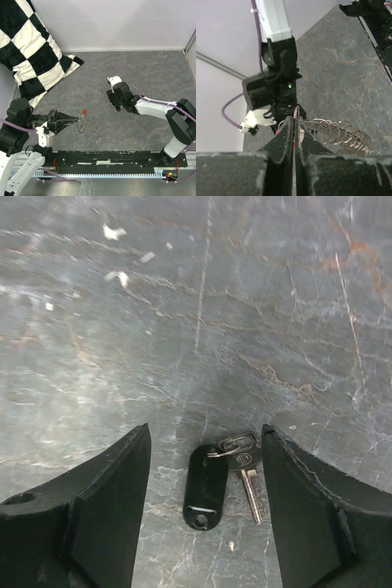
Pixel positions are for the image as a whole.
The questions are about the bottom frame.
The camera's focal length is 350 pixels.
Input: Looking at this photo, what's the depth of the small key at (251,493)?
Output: Depth: 19.4 cm.
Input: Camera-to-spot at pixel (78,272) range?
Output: Estimated at 19.0 cm.
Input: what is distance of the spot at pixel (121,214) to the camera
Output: Its depth is about 18.9 cm.
